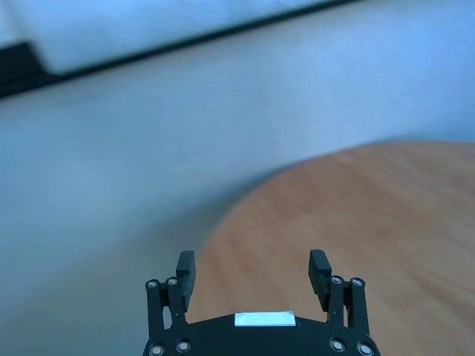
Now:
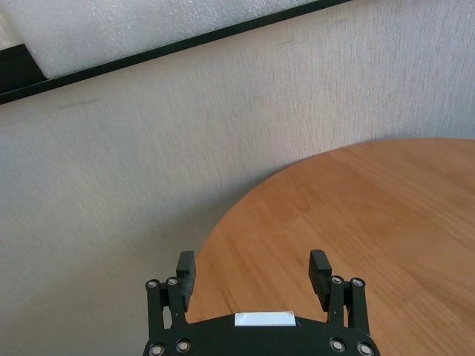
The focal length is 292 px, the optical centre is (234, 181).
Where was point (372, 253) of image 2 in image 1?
[374, 254]
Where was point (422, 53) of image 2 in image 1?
[428, 55]
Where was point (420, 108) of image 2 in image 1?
[425, 111]
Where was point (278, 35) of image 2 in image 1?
[284, 34]
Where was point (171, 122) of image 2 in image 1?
[175, 120]
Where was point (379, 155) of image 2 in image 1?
[383, 157]
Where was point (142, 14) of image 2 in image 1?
[148, 11]
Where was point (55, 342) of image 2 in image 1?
[54, 338]
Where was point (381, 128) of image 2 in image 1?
[385, 130]
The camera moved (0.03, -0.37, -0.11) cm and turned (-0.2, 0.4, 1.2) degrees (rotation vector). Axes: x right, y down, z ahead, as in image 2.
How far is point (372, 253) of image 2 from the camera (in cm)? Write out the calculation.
In image 1: (374, 254)
Lens distortion: small
Without the rotation = (374, 254) rotated by (0.2, -0.4, -1.2) degrees = (373, 250)
Disparity in y = 250 - 253 = -3 px, too small to triangulate
Estimated depth ~ 35.3 cm
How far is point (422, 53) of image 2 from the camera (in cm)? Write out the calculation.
In image 1: (428, 55)
Lens distortion: small
Without the rotation = (428, 55) rotated by (0.2, -0.4, -1.2) degrees = (423, 50)
Disparity in y = 50 - 53 = -3 px, too small to triangulate
Estimated depth ~ 45.2 cm
